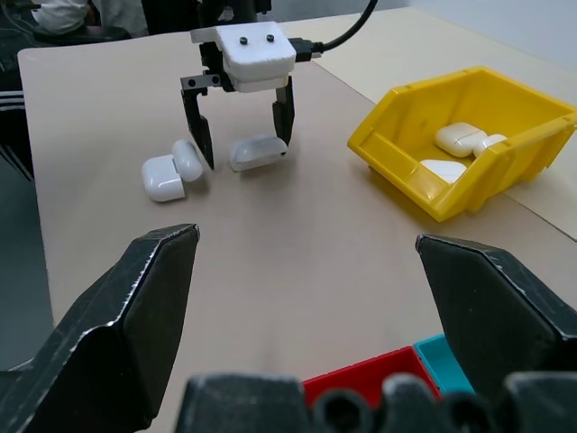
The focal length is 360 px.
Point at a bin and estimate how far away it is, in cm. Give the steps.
Pixel: (407, 128)
Edges: (408, 85), (527, 181)
Span in the image = sqrt((527 - 408)^2 + (181 - 85)^2) = 153 px
Physical span: about 14.1 cm
Distance = focal length * physical span / span in the image = 360 * 14.1 / 153 = 33.2 cm
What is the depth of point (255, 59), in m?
0.234
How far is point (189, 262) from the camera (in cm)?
9.3
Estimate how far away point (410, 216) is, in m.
0.296
